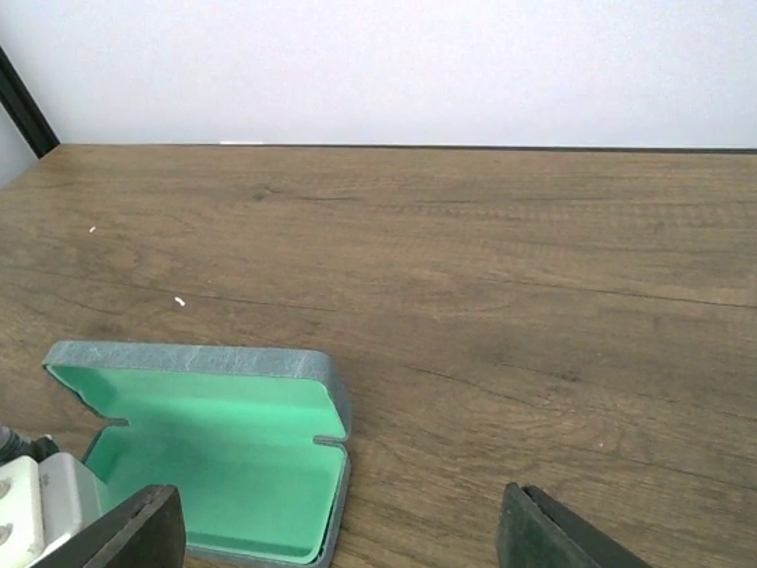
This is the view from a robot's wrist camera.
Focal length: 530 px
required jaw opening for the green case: 4.1 in
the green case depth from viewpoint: 11.9 in
